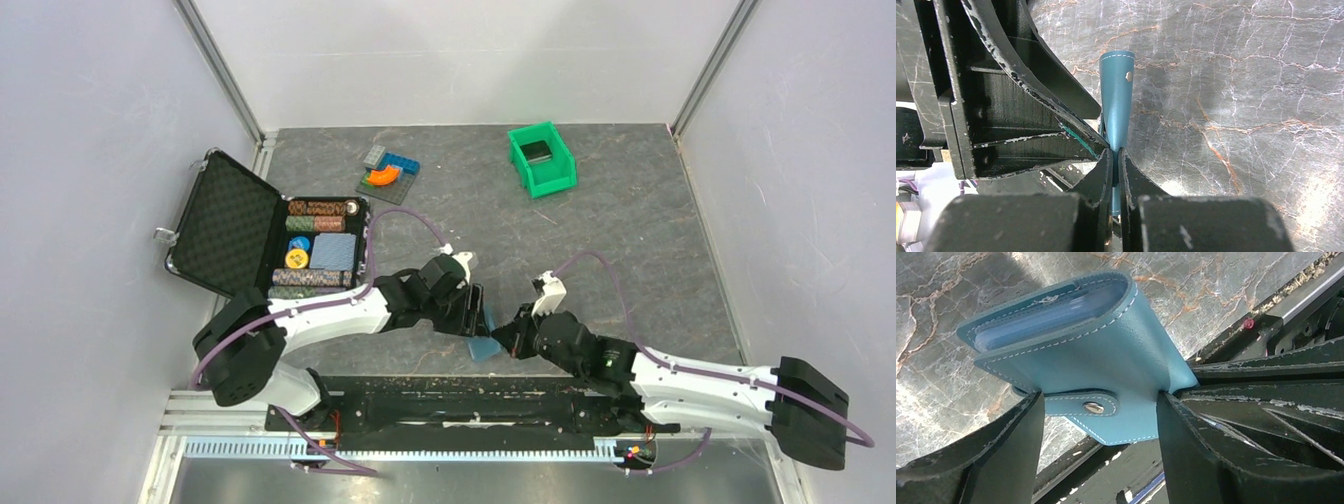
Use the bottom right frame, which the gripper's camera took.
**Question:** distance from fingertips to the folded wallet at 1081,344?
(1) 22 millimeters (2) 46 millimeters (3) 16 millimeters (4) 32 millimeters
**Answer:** (2)

